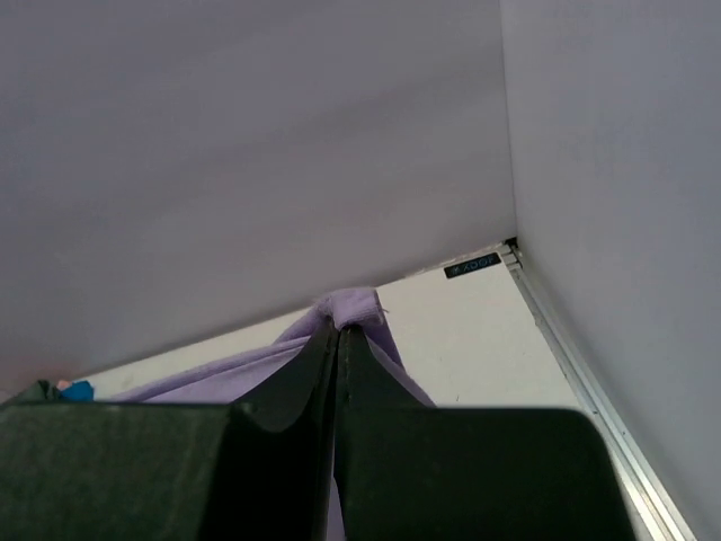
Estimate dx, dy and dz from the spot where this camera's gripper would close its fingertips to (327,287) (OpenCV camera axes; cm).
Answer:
(-6.4, 0.6, 77.6)

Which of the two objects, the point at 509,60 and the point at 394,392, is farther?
the point at 509,60

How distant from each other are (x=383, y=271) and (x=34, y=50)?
648mm

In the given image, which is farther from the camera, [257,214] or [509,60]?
[257,214]

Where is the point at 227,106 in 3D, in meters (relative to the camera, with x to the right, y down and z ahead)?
(-0.196, -0.250, 0.643)

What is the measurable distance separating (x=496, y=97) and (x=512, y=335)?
388 mm

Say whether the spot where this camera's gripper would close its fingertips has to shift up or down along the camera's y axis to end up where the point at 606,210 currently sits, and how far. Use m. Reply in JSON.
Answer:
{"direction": "up", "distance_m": 0.093}

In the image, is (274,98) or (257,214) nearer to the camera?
(274,98)

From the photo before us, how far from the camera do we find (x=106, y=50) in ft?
1.873

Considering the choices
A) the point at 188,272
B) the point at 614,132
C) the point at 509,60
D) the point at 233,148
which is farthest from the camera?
the point at 188,272

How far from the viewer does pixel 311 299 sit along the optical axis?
3.083 feet

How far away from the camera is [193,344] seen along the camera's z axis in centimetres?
97.3

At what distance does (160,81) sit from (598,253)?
0.631m

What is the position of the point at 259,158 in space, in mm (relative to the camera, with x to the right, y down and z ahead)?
(-162, -191, 706)

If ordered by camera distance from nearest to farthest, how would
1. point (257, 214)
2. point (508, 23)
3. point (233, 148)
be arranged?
point (508, 23) < point (233, 148) < point (257, 214)

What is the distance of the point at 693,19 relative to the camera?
0.300 meters

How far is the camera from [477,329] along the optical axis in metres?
0.773

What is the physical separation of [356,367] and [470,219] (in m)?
0.798

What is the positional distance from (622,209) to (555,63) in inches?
7.31

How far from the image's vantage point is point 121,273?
82.2 cm

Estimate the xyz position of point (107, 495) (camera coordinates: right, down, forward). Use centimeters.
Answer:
(-1.7, 1.5, 3.0)

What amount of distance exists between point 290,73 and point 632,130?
0.442 meters

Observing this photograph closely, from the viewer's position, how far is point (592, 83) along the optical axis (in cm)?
44.6

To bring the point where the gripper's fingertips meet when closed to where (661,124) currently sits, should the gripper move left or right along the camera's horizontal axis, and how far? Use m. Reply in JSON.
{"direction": "right", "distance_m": 0.258}

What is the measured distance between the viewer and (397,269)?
0.918 m

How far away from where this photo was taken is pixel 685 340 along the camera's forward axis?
431 mm

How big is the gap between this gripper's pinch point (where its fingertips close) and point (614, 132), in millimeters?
418
